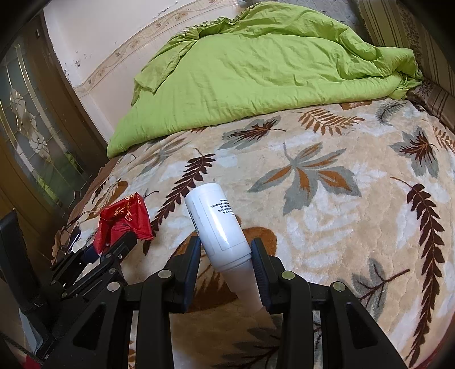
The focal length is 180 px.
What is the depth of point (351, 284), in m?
0.109
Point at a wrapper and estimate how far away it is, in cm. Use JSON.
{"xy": [125, 218], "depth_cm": 17.8}
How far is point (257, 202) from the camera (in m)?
0.229
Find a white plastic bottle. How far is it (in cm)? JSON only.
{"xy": [217, 224], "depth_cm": 11.2}
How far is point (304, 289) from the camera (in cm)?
6.2
